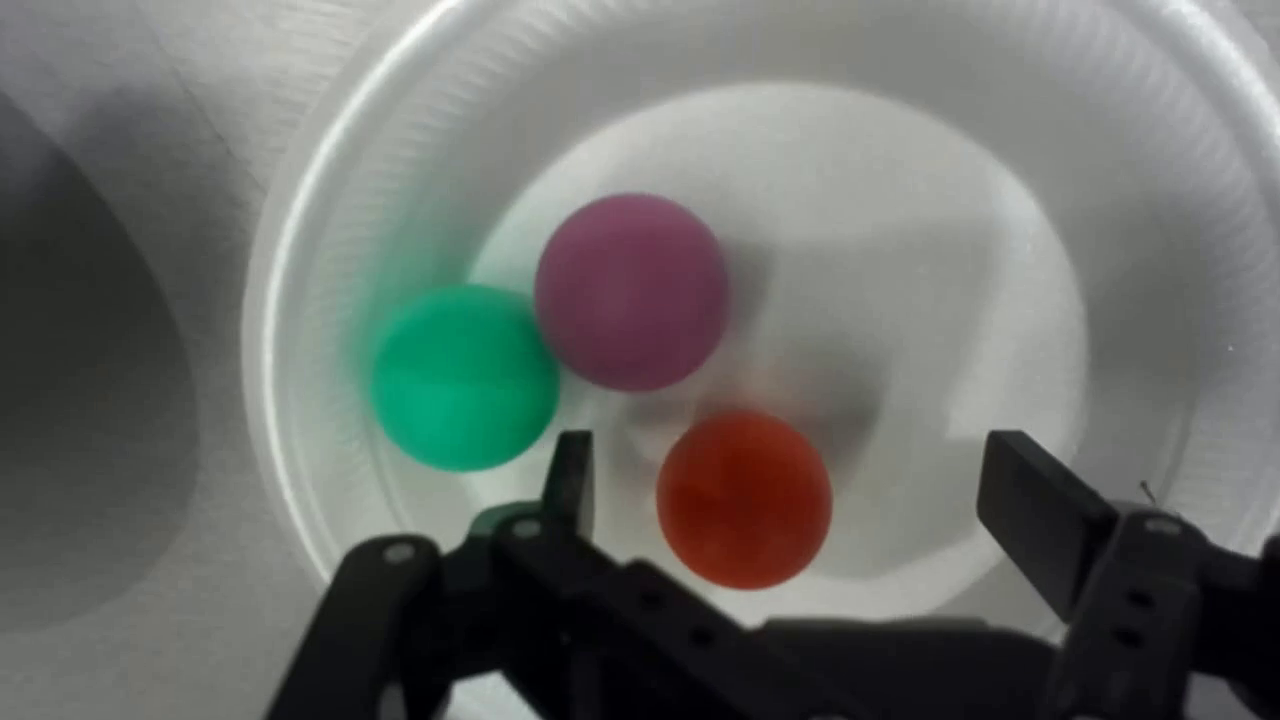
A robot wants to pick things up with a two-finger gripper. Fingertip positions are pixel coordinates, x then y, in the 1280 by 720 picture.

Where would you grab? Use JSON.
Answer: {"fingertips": [[614, 496], [866, 454]]}

